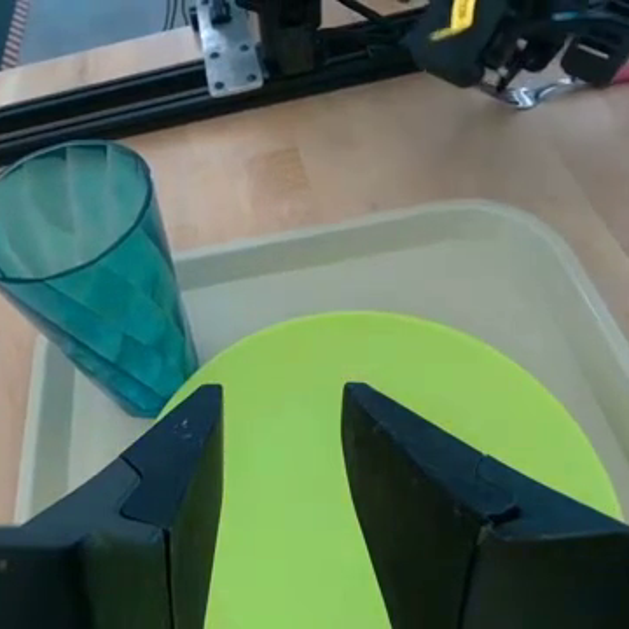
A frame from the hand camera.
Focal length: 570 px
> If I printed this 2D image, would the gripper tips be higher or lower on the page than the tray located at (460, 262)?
Lower.
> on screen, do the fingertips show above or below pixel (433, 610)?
Above.
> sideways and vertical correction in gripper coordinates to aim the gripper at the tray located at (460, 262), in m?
0.142 m right / 0.038 m down.
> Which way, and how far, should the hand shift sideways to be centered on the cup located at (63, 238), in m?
0.101 m left.
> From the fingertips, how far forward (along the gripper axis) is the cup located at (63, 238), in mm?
Approximately 199 mm.
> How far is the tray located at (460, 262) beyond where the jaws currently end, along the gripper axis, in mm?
Approximately 275 mm.
